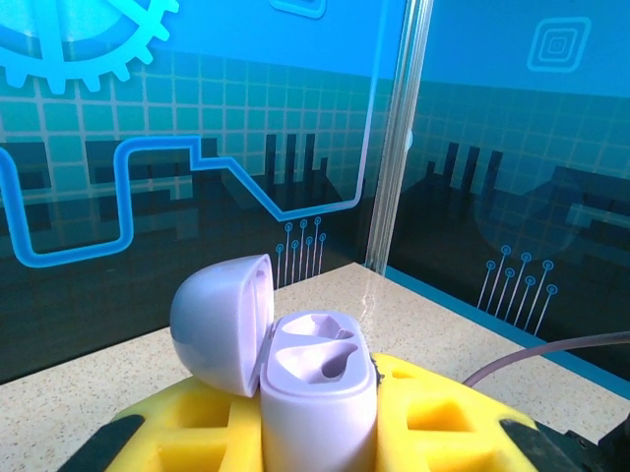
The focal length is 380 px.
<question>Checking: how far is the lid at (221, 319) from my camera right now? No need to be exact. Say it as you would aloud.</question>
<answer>six centimetres</answer>
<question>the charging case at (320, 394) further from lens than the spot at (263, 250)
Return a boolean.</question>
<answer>false</answer>
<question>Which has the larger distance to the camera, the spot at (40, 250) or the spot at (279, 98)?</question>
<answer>the spot at (279, 98)</answer>
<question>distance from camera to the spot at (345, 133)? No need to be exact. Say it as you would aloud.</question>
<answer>seventy-four centimetres</answer>
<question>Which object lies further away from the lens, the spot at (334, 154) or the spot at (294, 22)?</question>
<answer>the spot at (334, 154)</answer>
